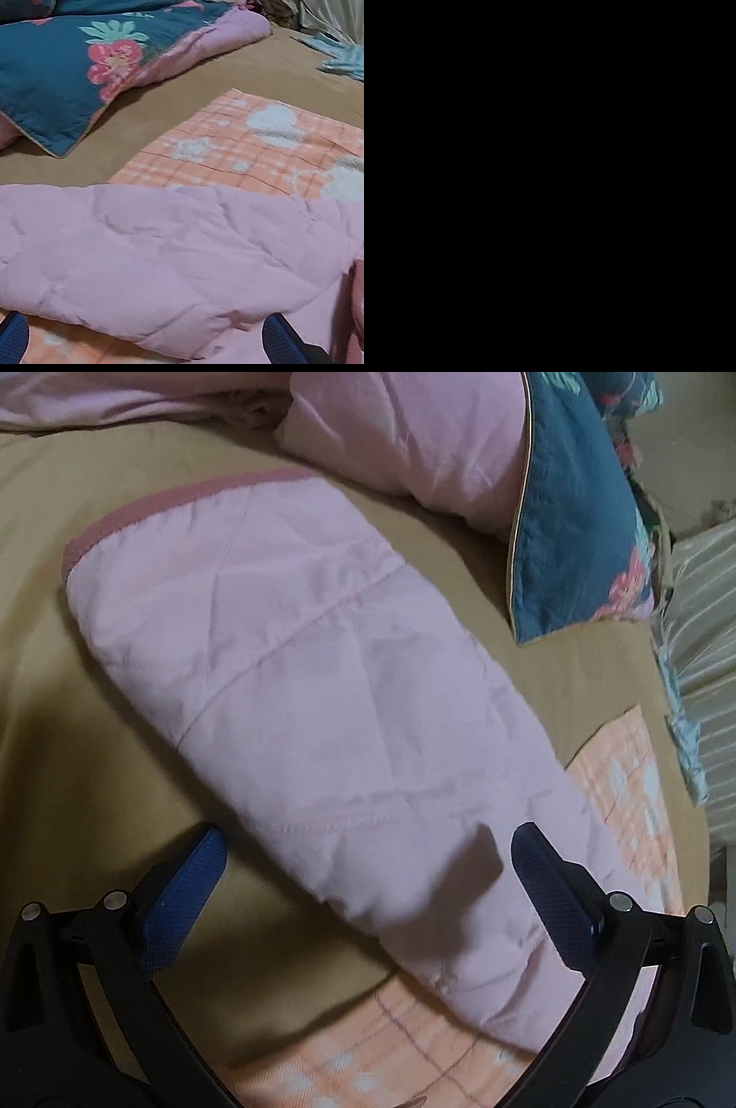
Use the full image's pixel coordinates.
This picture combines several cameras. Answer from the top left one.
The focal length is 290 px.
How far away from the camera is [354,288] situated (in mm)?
168

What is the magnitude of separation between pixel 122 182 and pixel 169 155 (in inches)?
3.10

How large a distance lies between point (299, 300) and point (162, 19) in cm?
68.6

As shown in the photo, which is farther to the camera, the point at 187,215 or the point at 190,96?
the point at 190,96

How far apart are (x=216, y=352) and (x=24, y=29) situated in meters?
0.59

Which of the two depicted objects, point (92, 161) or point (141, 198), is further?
point (92, 161)

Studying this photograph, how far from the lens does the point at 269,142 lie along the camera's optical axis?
41.1 cm

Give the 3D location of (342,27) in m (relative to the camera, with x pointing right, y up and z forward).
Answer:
(1.321, 1.308, 1.841)

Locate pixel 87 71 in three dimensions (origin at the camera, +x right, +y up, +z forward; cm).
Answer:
(-15.0, 19.0, 44.3)

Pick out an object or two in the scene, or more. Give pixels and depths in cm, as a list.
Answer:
- tan bed [194, 80]: 64.5 cm
- orange checked blanket [313, 151]: 39.3 cm

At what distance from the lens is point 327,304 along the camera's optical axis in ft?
0.60

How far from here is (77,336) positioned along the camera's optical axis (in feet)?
0.62

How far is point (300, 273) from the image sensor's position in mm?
207

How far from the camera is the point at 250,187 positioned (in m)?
0.34

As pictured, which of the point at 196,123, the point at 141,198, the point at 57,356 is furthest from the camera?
the point at 196,123

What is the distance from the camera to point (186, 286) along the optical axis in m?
0.19

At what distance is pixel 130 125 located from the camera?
19.02 inches

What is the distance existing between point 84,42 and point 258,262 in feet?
1.50
